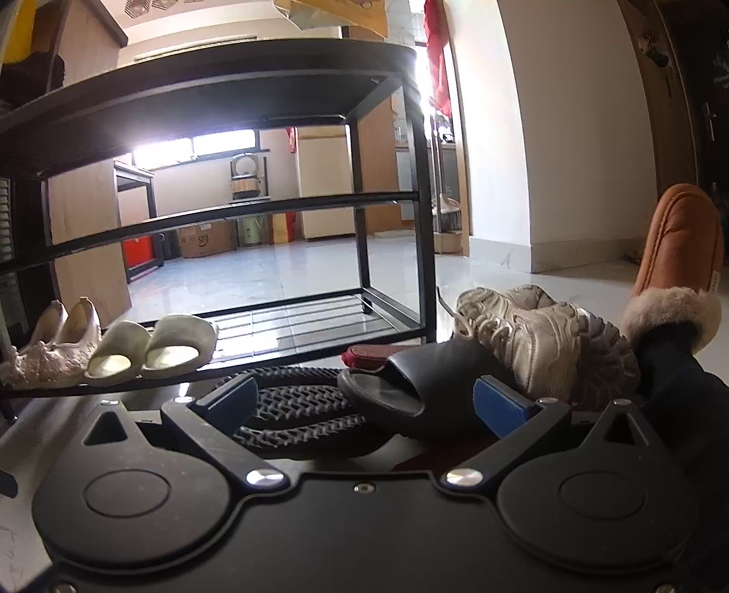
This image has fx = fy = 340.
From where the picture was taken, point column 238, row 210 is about 14.4 inches away.
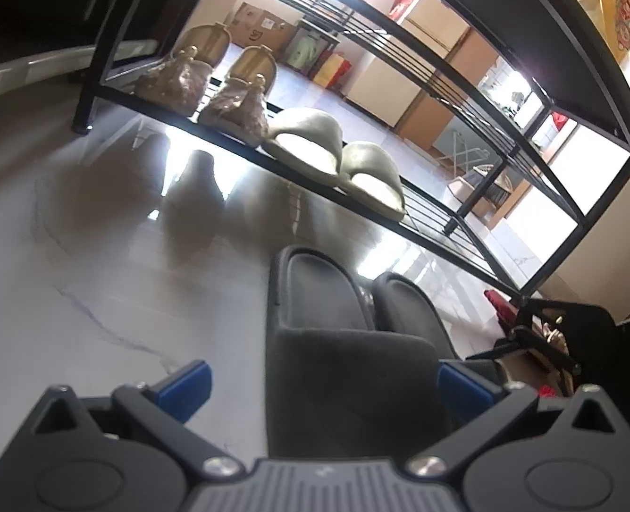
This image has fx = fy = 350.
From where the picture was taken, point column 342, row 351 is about 8.0 inches away.
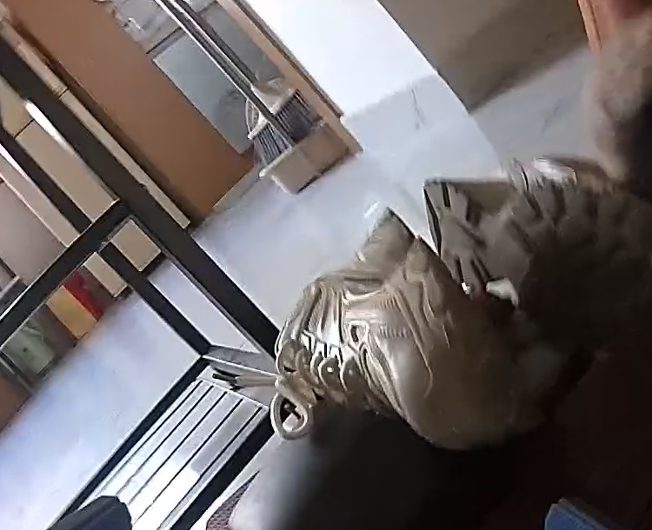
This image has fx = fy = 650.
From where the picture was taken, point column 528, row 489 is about 10.6 inches away.
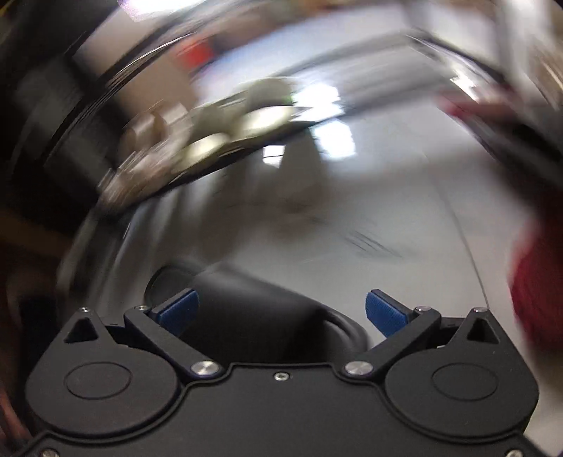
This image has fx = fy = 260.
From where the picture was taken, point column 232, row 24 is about 72.5 inches away.
